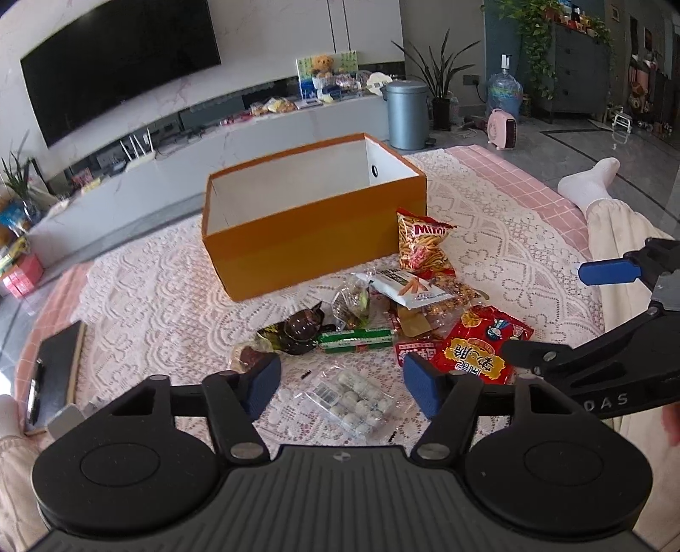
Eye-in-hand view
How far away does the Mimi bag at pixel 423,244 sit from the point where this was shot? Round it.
39 cm
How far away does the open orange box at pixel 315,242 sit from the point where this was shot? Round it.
40 cm
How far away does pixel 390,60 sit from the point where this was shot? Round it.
171 cm
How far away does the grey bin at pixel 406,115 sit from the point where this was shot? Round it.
156 cm
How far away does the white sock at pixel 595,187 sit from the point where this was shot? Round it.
44 cm
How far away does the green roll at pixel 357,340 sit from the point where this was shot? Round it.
33 cm
